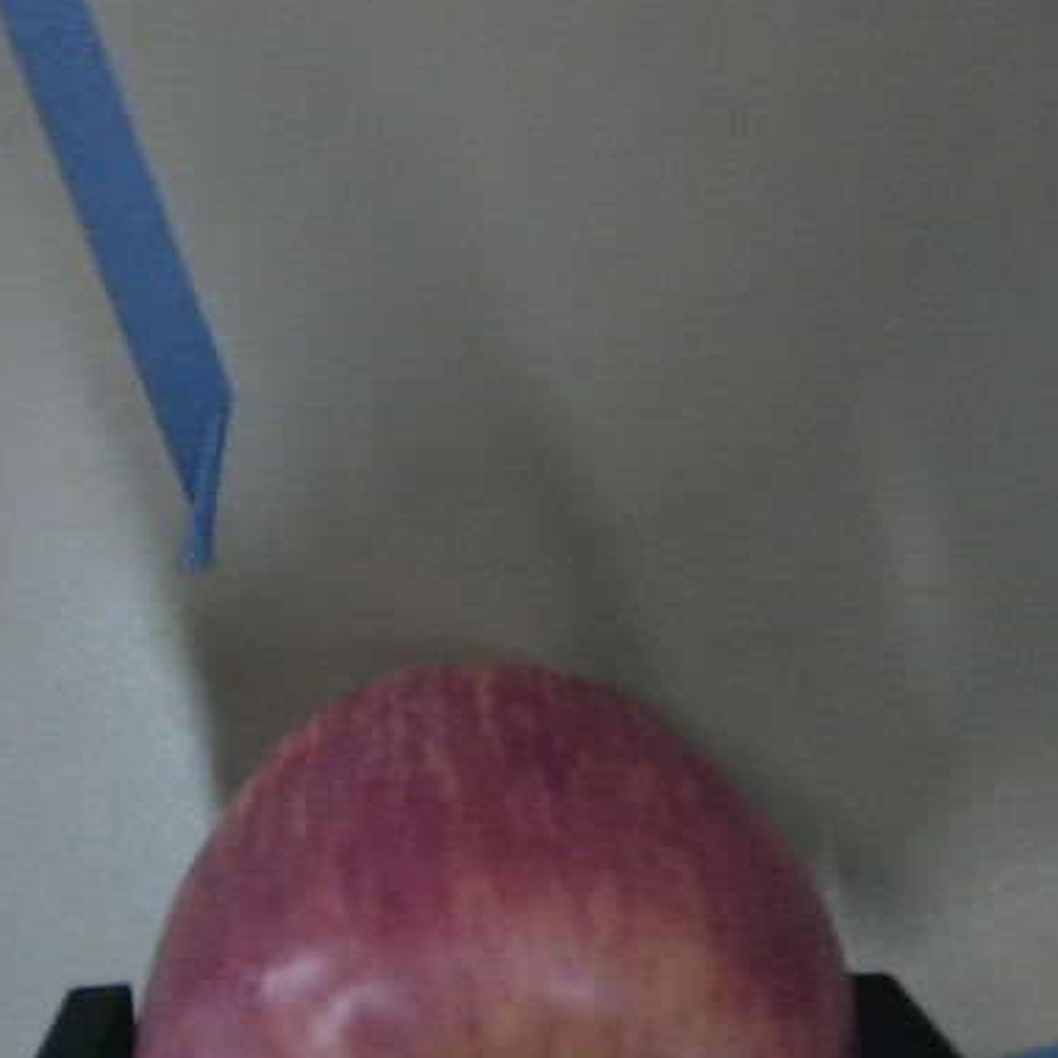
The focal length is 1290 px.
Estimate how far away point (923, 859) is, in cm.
16.0
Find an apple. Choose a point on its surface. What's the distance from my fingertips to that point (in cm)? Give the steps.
Where the fingertips would meet: at (472, 1023), depth ≈ 16.0 cm
Apple: at (492, 967), depth ≈ 10.9 cm
Forward = object depth − fingertip depth = 10.9 − 16.0 = -5.1 cm
Right of the fingertips ≈ -0.2 cm
Down from the fingertips ≈ -2.3 cm
Straight-line distance = √(forward² + right² + down²) = √((-5.1)² + (-0.2)² + (-2.3)²) = 5.6 cm
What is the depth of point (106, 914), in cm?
17.5
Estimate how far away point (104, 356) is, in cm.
15.4
